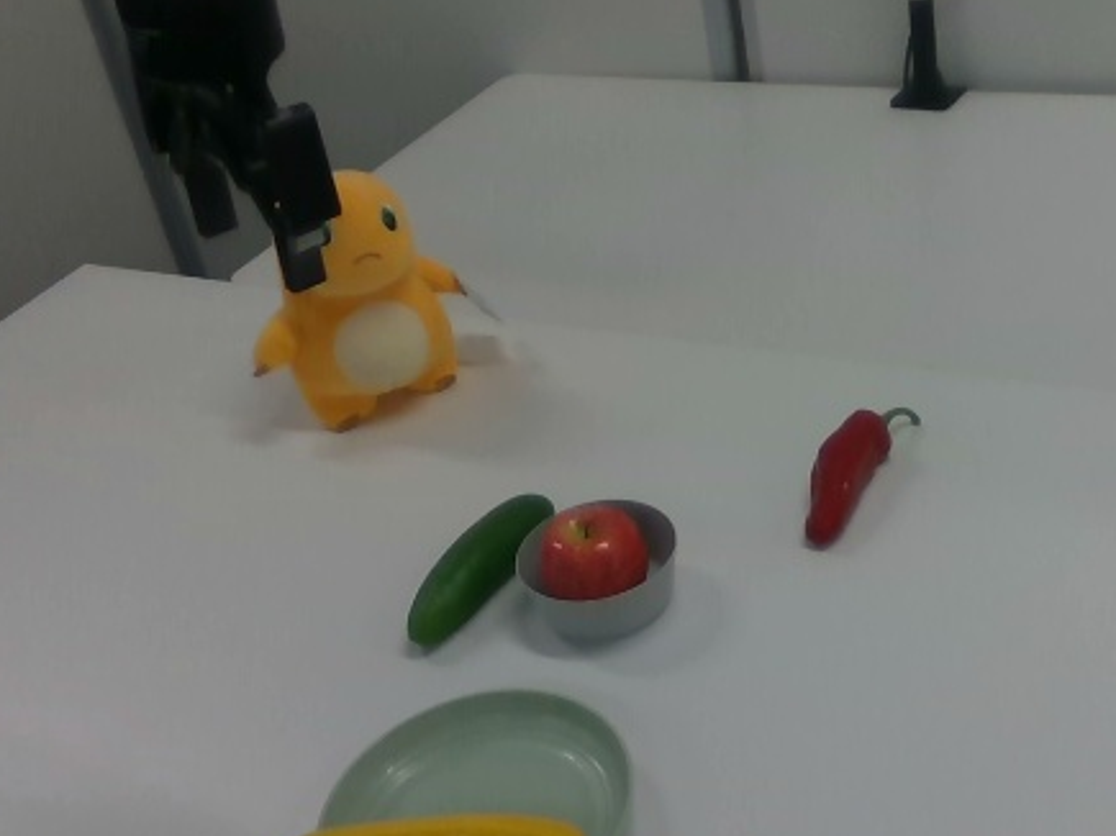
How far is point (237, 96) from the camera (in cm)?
76.6
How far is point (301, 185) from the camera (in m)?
0.80
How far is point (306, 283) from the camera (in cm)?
81.4
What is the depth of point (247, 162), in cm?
79.5
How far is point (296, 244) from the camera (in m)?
0.80
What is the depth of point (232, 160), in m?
0.78
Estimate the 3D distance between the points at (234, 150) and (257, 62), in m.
0.05
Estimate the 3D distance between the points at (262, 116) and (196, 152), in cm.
9.1
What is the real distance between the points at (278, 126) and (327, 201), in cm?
4.7
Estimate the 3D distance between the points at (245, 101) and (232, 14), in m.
0.04
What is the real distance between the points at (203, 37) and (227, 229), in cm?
15.9
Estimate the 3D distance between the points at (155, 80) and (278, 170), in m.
0.07
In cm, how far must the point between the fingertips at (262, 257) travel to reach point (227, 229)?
4.4
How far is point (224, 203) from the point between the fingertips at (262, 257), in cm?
4.7
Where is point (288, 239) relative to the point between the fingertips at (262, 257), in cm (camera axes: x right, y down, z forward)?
2.8, -0.4, -5.2
